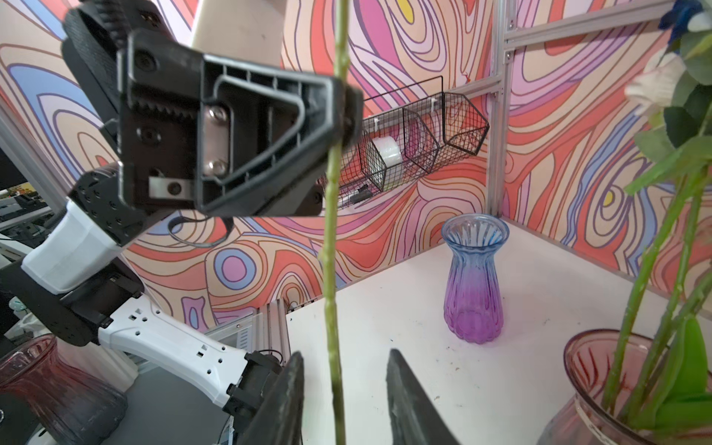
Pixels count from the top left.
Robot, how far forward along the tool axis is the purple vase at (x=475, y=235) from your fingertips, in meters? About 0.321 m
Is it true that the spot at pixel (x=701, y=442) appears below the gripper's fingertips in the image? Yes
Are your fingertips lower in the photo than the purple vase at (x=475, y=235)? Yes
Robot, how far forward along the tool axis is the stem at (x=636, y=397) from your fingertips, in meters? About 0.072 m
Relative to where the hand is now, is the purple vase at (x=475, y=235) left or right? Right
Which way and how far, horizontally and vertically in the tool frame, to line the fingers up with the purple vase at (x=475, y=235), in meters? 0.244 m right, then 0.132 m down
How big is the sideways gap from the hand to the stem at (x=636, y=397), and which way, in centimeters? 27.3 cm right
